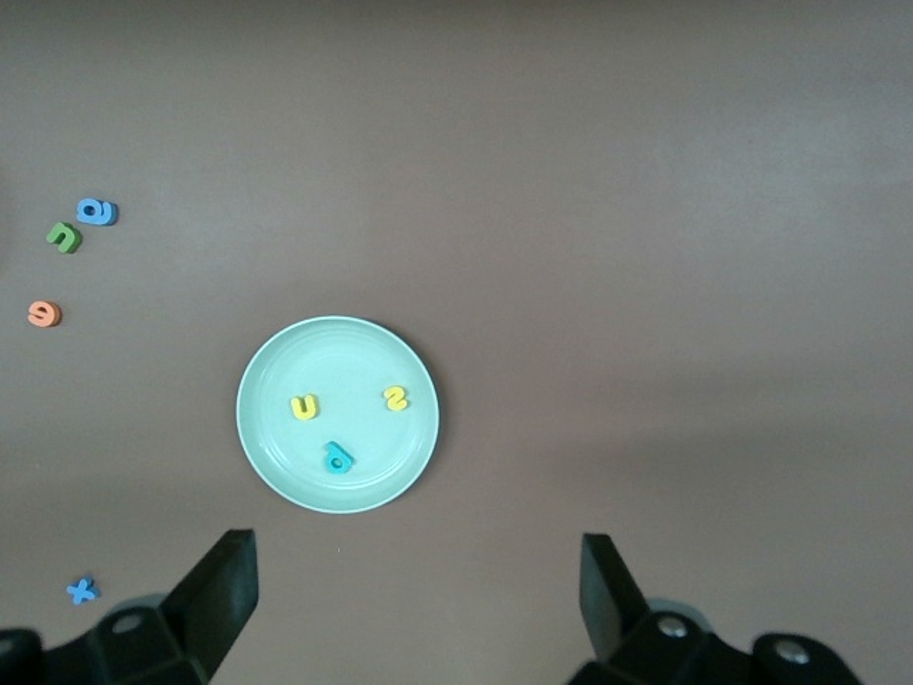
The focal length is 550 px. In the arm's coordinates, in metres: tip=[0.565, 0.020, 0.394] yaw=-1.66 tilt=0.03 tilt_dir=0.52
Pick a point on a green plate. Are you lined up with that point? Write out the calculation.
Green plate: at (273, 430)
Going straight down, the gripper lands at: (451, 366)
Error right in the image ≈ -0.182 m
Error up in the image ≈ -0.062 m
Image right, in the arm's axes = (cos(yaw), sin(yaw)) = (cos(-1.66), sin(-1.66)) = (-0.089, -0.996)
Image up, in the arm's axes = (-sin(yaw), cos(yaw)) = (0.996, -0.089)
Move = error right × image right + error up × image up = -0.182 × (-0.089, -0.996) + (-0.062) × (0.996, -0.089) = (-0.046, 0.187) m
New position = tip + move = (0.565, 0.020) + (-0.046, 0.187) = (0.519, 0.207) m
Length of the move = √((-0.046)² + 0.187²) = 0.193 m
Lined up (within 0.02 m)? 0.193 ≥ 0.02, so no
